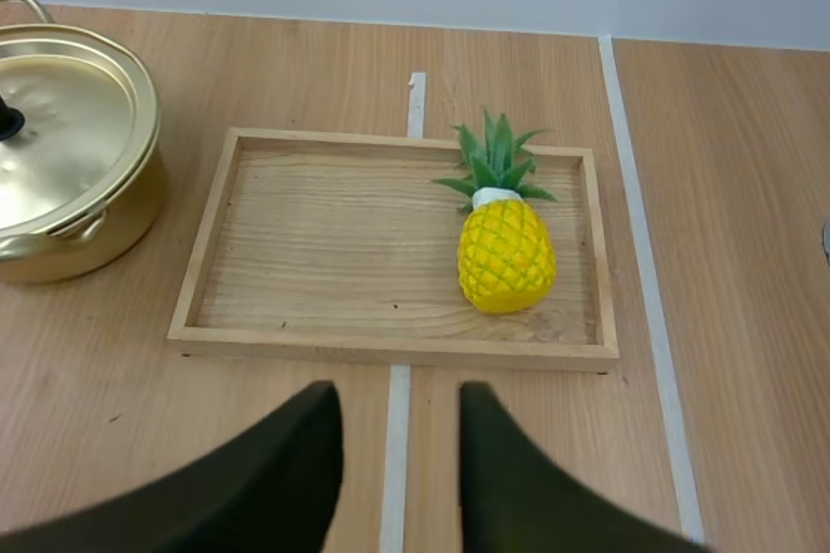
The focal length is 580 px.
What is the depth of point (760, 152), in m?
0.458
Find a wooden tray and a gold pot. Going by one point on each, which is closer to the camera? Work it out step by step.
Wooden tray: at (323, 260), depth ≈ 37.3 cm
Gold pot: at (72, 110), depth ≈ 33.9 cm
Depths: 33.9 < 37.3
Closer to the camera: gold pot
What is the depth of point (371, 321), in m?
0.355
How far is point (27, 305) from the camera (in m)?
0.353
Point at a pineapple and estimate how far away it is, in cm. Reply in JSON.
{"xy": [506, 251], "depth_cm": 32.0}
